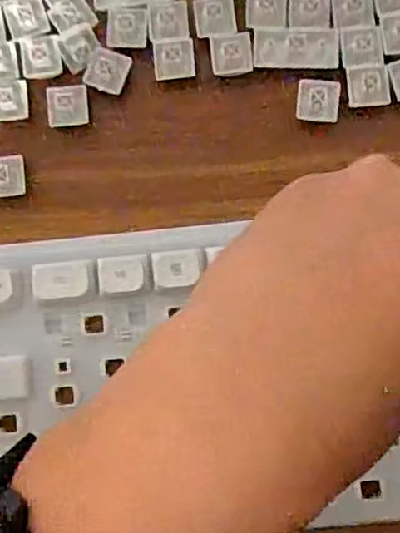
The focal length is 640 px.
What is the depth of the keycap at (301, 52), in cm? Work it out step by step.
Edge pixels: (253, 49), (339, 49)
Physical size ≈ 3.8 cm
Apparent size = 339 - 253 = 86 px
Depth = focal length · physical size / apparent size = 640 · 3.8 / 86 = 28.3 cm
